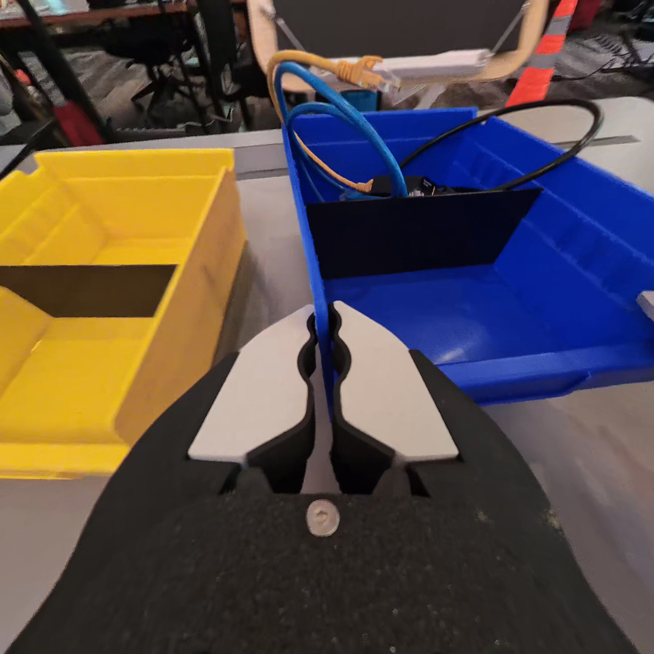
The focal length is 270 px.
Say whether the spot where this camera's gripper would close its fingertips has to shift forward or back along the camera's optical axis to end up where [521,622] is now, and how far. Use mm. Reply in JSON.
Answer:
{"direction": "back", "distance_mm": 105}

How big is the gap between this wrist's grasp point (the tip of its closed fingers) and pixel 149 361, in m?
0.11

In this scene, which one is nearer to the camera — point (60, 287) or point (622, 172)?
point (60, 287)

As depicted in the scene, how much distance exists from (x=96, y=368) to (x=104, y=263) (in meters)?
0.15

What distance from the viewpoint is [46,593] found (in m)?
0.17

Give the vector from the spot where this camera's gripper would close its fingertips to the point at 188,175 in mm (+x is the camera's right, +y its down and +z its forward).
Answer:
(-152, -158, 160)

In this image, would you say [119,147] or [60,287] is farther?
[119,147]

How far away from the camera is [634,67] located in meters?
2.34

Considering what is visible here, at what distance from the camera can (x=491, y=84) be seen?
2.41 m

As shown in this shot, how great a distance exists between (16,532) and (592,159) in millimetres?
798

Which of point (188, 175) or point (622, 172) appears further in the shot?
point (622, 172)

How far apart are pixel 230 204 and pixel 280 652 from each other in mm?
315

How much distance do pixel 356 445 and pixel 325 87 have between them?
0.712 feet

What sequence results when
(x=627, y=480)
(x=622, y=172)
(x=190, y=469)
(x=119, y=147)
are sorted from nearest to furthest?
(x=190, y=469)
(x=627, y=480)
(x=622, y=172)
(x=119, y=147)

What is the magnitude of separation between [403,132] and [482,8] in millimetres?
172

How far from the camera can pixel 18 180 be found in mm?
271

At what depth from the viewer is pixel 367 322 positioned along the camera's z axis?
109 mm

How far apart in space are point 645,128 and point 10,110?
151.4 cm

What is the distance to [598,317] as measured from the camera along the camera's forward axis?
0.19m

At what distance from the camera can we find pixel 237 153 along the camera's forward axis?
1.631ft

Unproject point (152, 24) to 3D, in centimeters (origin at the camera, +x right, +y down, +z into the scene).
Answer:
(-102.6, -177.3, 160.9)

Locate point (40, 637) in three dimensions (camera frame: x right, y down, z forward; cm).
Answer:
(-4.2, 4.5, 4.0)

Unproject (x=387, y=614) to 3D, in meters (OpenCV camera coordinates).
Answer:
(0.009, 0.041, 0.039)

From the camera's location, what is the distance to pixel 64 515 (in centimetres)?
19.9

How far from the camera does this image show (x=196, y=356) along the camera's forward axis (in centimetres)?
22.3

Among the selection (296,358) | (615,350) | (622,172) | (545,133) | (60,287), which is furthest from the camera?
(545,133)

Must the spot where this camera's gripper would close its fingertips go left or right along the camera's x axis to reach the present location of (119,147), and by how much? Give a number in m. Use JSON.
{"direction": "left", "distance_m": 0.400}
